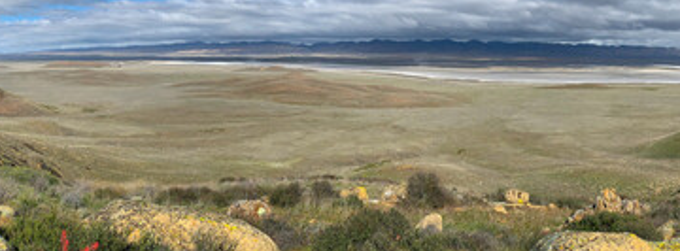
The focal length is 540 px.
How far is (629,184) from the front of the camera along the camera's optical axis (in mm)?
23735

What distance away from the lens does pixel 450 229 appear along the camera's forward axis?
10.1m

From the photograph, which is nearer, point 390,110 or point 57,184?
point 57,184

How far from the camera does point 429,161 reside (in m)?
31.6

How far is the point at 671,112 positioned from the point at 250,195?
194 ft

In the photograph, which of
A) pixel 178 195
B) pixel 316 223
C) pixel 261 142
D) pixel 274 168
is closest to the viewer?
pixel 316 223

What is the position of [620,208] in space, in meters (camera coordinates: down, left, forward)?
(2.12, -7.08, 12.81)

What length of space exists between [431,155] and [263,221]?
89.8 feet

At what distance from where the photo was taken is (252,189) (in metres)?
17.5

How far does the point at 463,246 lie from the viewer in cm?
846

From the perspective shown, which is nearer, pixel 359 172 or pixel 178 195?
pixel 178 195

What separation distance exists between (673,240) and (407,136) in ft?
131

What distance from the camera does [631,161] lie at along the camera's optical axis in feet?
99.8

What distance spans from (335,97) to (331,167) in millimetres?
45302

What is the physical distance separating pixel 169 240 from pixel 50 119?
48358mm

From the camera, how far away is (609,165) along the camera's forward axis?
28.5 meters

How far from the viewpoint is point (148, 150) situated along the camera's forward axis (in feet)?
118

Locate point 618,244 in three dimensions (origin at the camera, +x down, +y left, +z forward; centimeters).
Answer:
(118, -274, 502)

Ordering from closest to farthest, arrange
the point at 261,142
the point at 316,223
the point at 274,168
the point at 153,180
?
the point at 316,223 < the point at 153,180 < the point at 274,168 < the point at 261,142

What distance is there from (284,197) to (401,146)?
25.8 m

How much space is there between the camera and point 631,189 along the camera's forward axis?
2267cm

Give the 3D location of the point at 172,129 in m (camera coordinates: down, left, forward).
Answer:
(0.20, 13.65, 47.77)

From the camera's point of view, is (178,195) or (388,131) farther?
(388,131)
